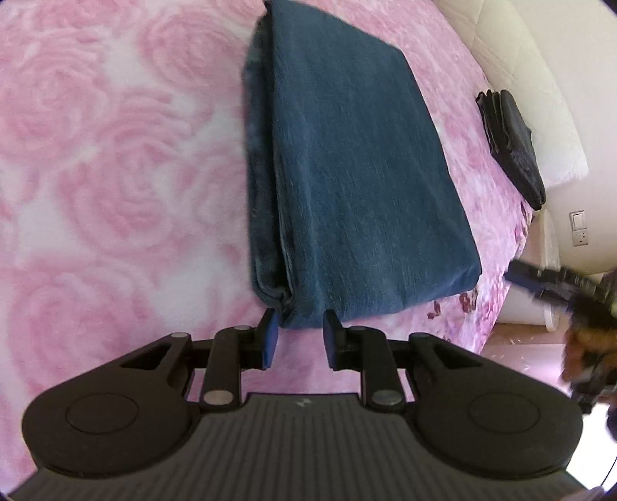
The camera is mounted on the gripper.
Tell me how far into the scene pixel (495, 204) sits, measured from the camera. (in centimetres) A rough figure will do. Its depth is about 47 cm.
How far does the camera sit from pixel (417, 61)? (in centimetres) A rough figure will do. Somewhere near 41 cm.
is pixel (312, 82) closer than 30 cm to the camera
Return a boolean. true
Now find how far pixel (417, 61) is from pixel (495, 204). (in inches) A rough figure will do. They're about 12 in apart.
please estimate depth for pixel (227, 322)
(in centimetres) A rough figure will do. Approximately 18 cm.
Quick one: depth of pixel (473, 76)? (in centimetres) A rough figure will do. I'd say 62 cm.
